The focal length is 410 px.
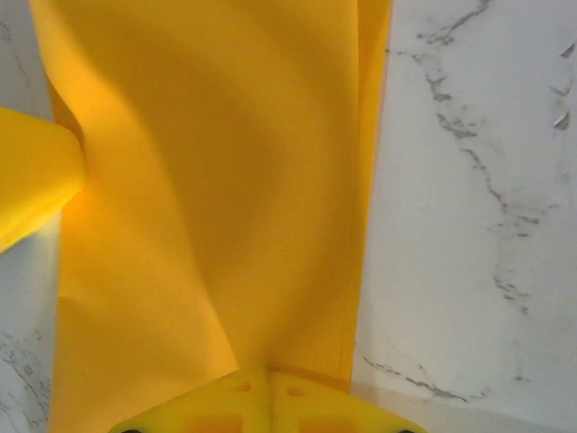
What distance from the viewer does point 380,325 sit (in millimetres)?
66

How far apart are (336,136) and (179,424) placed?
0.054m

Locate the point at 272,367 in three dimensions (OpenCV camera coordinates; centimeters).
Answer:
(-0.3, 2.9, 7.8)

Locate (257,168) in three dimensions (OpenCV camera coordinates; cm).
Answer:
(-0.6, -0.9, 7.4)

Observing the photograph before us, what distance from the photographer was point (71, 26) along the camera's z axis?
9.2cm

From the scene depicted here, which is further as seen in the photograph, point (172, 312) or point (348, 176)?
point (172, 312)

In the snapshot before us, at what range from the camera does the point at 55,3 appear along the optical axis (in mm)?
92

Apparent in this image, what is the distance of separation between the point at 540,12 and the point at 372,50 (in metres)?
0.021

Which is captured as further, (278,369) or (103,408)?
(103,408)

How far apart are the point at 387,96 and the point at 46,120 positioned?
0.269ft

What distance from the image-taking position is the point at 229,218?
3.06 inches

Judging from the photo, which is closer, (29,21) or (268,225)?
(268,225)

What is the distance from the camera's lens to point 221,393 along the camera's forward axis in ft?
0.245

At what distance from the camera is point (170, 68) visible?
0.080m

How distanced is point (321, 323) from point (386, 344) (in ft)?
0.039

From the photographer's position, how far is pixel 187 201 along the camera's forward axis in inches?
3.25

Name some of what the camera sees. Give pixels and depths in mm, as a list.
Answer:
- paper (209, 187): 79 mm

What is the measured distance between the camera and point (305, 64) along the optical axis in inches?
2.65
